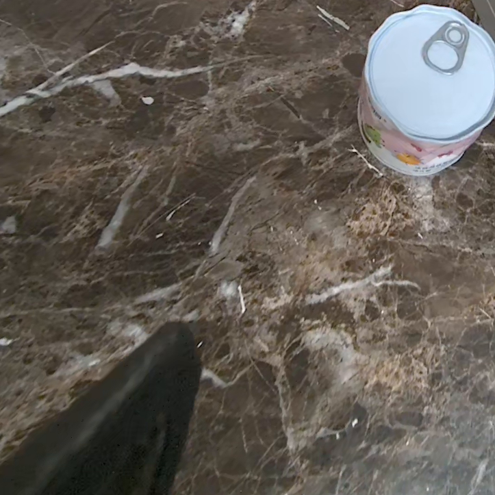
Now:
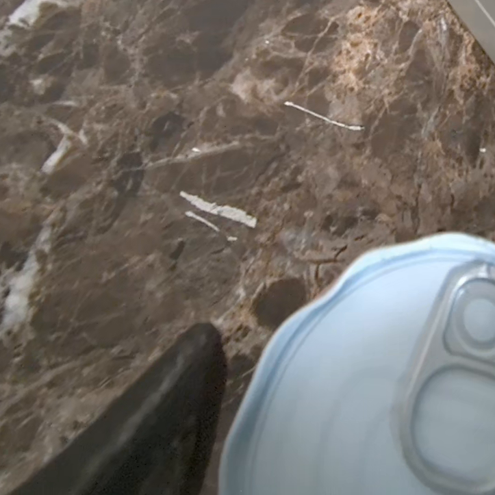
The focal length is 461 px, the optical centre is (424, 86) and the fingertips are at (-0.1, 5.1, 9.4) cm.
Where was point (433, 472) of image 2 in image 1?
[431, 63]
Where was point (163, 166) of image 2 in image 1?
out of view
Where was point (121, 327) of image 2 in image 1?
[283, 49]
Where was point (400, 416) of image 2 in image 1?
[424, 49]
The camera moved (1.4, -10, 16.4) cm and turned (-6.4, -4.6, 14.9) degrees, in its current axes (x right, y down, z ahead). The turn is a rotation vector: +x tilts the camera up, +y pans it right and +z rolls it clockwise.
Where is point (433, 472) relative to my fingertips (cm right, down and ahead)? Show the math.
In image 1: (431, 63)
Lens distortion: small
Without the rotation = (431, 63) rotated by (6.4, 4.6, -14.9) degrees = (455, 5)
Shift in y = 5 - 472 = -467 px
Pixels from centre = 5 - 86 = -81 px
Depth = (focal length * move down - pixels from centre * move ahead) / shift = (461 * (-10) - (-81) * 16.4) / (-467) = (-4610 - (-1328.4)) / (-467) = -3281.6 / (-467) = 7.0 cm
Right of the camera ≈ 0.1 cm
Down from the camera ≈ 5.5 cm
Offset = (right, down, depth) - fingertips = (0.1, 5.5, 7.0) - (-0.1, 5.1, 9.4) = (0.2, 0.4, -2.4) cm
Would closing now pinch that exact spot? yes
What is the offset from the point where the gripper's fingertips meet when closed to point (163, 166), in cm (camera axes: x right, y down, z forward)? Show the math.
In image 1: out of view, so can't triangulate
Depth by eye ≈ 14.9 cm
Right of the camera ≈ -8.5 cm
Down from the camera ≈ 2.4 cm
Offset = (right, down, depth) - fingertips = (-8.5, 2.4, 14.9) - (-0.1, 5.1, 9.4) = (-8.4, -2.7, 5.5) cm
Would closing now pinch that exact spot? no
